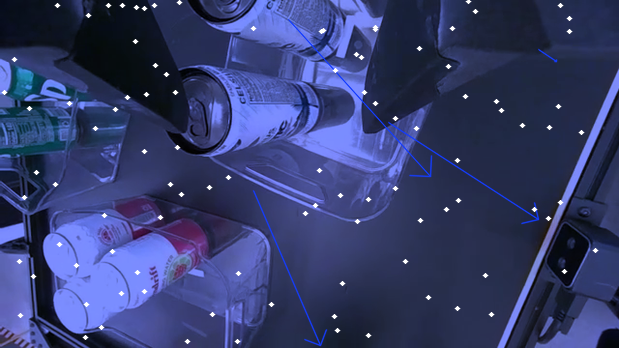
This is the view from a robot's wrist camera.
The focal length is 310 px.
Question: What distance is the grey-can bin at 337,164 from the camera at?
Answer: Maybe 32.9 cm.

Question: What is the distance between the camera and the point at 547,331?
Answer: Close to 28.1 cm.

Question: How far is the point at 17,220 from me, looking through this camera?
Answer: I'd say 55.5 cm.

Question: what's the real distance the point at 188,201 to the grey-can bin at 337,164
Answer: Looks like 22.2 cm.

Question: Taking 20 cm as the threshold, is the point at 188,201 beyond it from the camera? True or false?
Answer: True.

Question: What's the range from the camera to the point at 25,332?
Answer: 62.7 cm.

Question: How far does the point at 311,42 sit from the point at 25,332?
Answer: Estimated: 80.7 cm.

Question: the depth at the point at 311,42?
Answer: It's about 24.9 cm away.

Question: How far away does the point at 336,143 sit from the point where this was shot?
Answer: Somewhere near 33.1 cm.

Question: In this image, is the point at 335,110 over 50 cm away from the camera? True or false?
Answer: False.

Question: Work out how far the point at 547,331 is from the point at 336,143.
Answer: Close to 26.1 cm.

